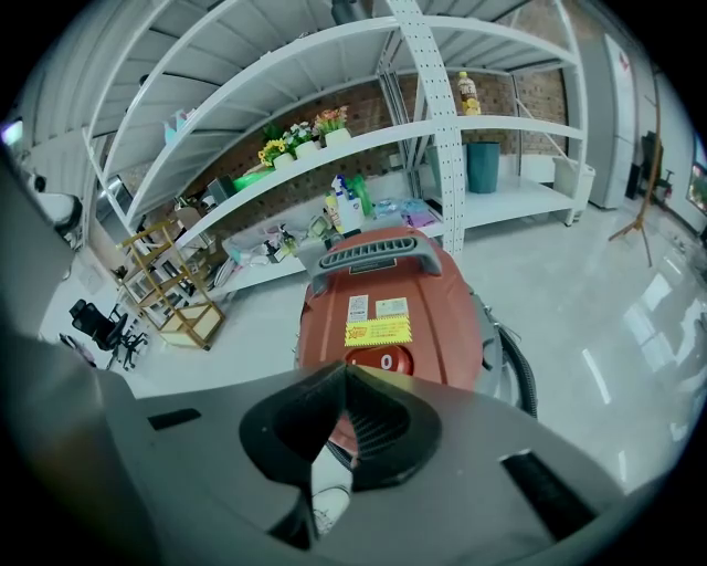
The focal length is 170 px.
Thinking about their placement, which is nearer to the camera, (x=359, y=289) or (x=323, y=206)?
(x=359, y=289)

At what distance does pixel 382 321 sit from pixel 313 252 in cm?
29.4

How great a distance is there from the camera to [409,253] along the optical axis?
0.498ft

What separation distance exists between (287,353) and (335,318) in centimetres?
66.0

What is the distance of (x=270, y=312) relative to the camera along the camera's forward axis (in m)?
0.941

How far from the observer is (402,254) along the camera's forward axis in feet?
0.501

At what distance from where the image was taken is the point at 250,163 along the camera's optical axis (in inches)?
39.83

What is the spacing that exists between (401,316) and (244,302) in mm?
1257

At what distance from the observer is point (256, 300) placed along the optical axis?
1.068 metres

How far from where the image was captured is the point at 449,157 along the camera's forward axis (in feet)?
1.591

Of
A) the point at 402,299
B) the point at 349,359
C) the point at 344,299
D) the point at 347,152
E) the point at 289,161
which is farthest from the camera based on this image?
the point at 289,161

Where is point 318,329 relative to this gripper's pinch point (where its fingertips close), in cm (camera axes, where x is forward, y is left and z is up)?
(6.9, 2.7, 0.1)

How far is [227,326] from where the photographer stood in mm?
979

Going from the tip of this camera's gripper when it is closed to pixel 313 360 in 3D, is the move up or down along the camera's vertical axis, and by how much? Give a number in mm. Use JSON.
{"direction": "down", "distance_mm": 25}

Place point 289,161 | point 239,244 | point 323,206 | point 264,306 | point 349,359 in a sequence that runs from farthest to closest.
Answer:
point 239,244 → point 323,206 → point 264,306 → point 289,161 → point 349,359

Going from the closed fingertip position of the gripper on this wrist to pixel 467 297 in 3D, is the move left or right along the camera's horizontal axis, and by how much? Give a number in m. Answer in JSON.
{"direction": "right", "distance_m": 0.139}

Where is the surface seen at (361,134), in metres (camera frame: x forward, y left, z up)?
(0.903, -0.082, 0.996)

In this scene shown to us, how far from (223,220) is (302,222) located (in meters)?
0.823

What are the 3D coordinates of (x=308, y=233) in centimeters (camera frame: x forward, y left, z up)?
(100.3, 25.5, 30.3)

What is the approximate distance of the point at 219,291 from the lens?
1.023 meters

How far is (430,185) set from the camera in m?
1.038

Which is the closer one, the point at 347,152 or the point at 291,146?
the point at 347,152

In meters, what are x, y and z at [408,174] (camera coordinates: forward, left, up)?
(1.005, -0.407, 0.752)

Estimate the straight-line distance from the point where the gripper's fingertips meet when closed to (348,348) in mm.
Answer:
43

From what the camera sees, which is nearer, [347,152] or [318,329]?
[318,329]

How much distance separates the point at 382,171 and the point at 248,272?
1.179 metres

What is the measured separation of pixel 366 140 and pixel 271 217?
111.1cm
